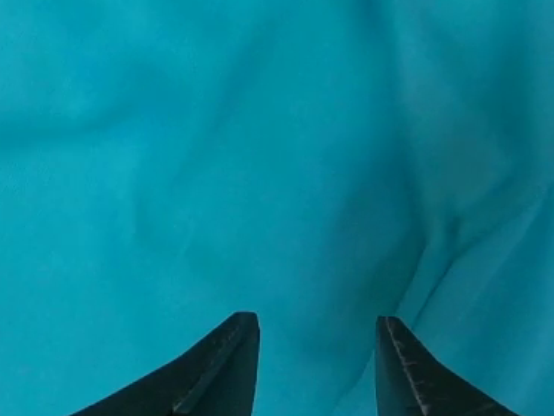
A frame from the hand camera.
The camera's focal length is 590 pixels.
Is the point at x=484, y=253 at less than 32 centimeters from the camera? Yes
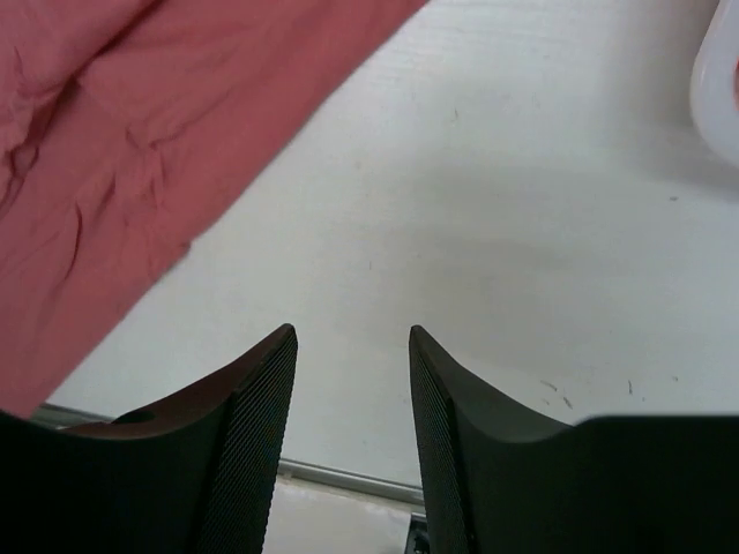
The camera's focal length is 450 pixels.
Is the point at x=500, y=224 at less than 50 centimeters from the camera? Yes
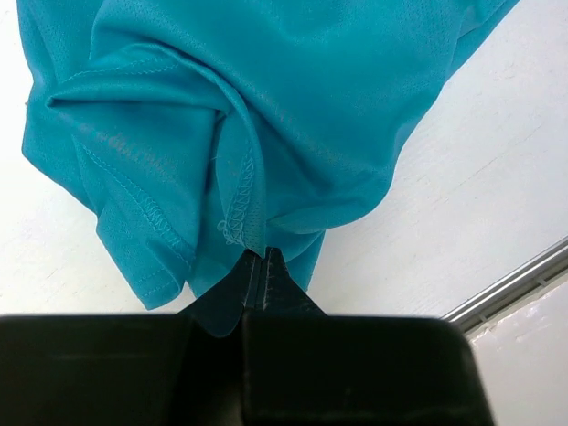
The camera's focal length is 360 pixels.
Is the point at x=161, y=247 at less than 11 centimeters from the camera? No
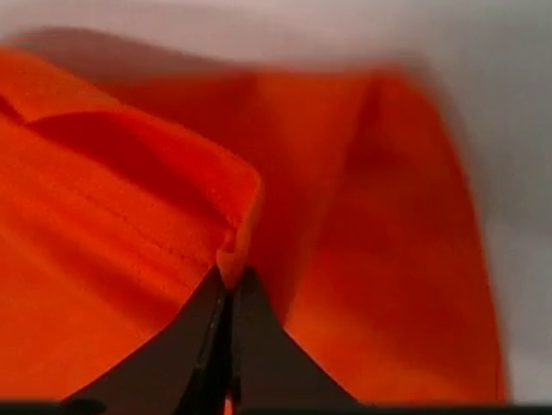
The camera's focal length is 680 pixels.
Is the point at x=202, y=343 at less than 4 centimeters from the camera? No
